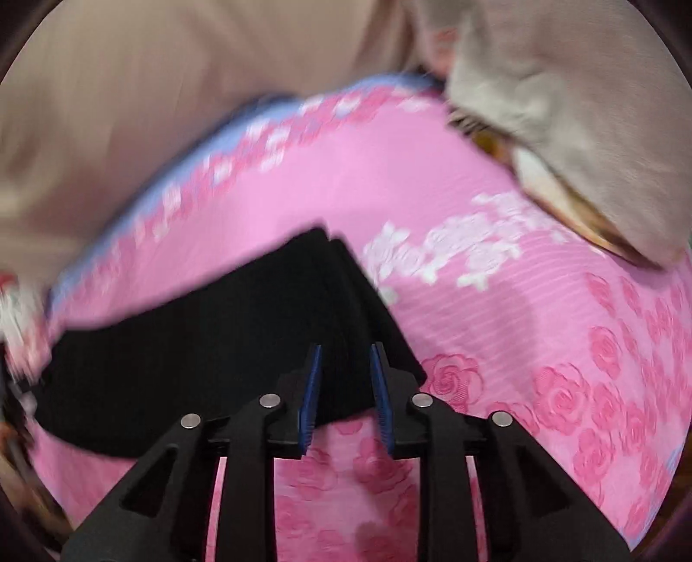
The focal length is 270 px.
**Question:** Of the pants at (x=225, y=337) and the spot at pixel (x=316, y=98), which has the smaller depth?
**Answer:** pants at (x=225, y=337)

**Question:** What distance separates the pants at (x=225, y=337) from the spot at pixel (x=230, y=323)? Give it in inches.
**Answer:** 0.5

**Question:** the spot at pixel (x=406, y=444) vs the spot at pixel (x=230, y=323), which is further away
**Answer:** spot at pixel (x=230, y=323)

**Question:** How far is the spot at pixel (x=374, y=92) to the spot at pixel (x=161, y=347)? Give it in inches.
**Answer:** 17.7

**Question:** distance from camera to the spot at pixel (x=374, y=92)? Give it in inches.
**Answer:** 13.8

